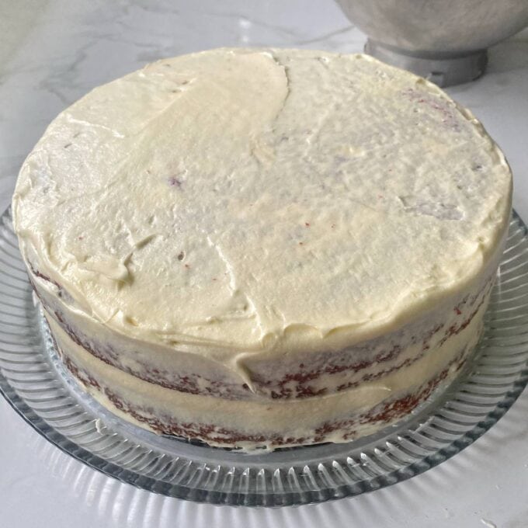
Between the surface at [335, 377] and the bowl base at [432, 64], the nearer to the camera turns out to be the surface at [335, 377].
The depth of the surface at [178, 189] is 58.8 centimeters.
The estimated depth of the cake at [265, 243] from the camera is 55.9 centimeters.
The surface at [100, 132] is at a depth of 62.7 centimeters.
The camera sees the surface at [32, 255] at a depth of 57.4 centimeters.
